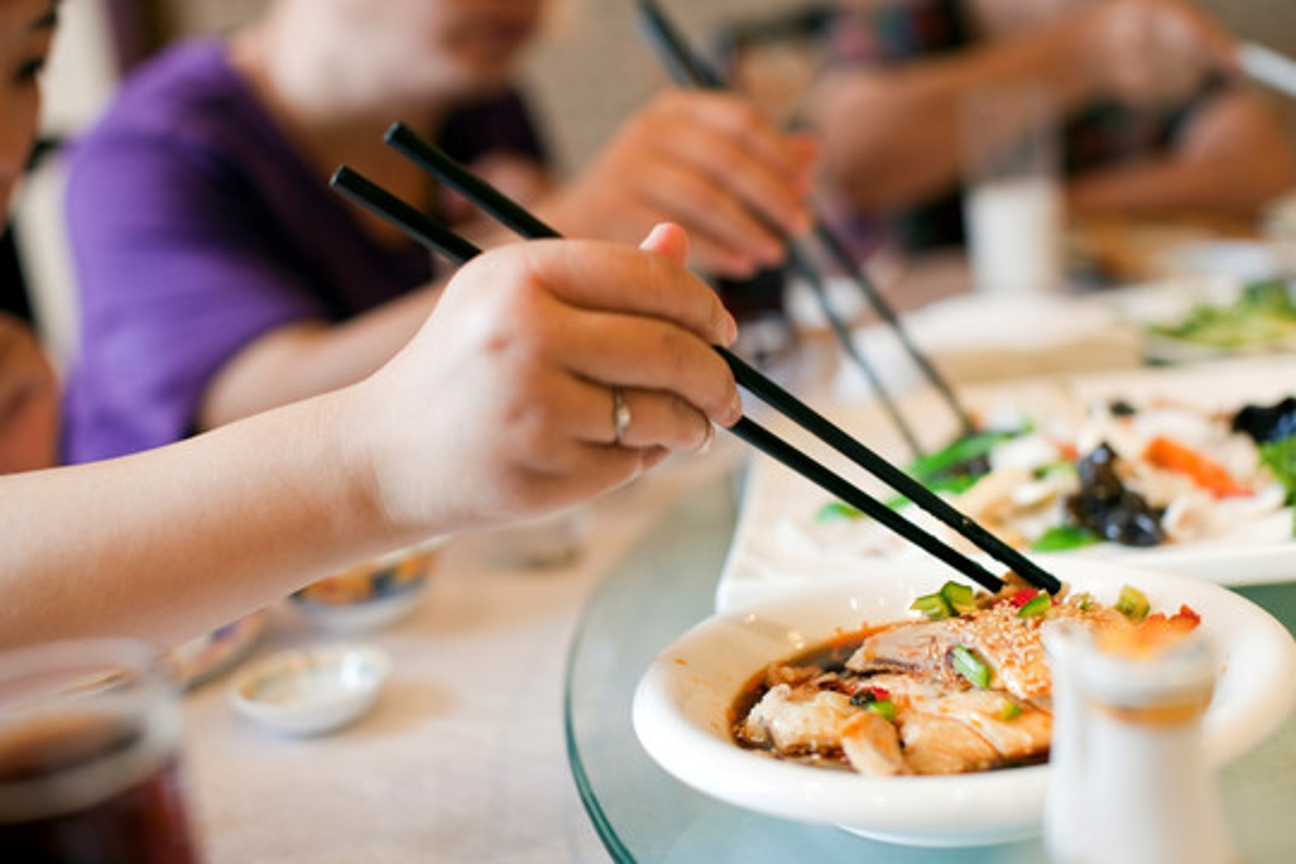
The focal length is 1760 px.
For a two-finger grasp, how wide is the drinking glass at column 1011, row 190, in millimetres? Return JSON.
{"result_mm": 62}
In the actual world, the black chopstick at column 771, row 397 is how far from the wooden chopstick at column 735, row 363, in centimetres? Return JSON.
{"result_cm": 1.4}
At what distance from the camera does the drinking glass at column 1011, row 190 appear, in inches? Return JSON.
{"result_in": 45.3}
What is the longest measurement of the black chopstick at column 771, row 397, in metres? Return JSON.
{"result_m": 0.212}
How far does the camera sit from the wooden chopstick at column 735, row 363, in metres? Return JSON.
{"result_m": 0.457}
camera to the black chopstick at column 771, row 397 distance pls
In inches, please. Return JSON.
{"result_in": 17.8}
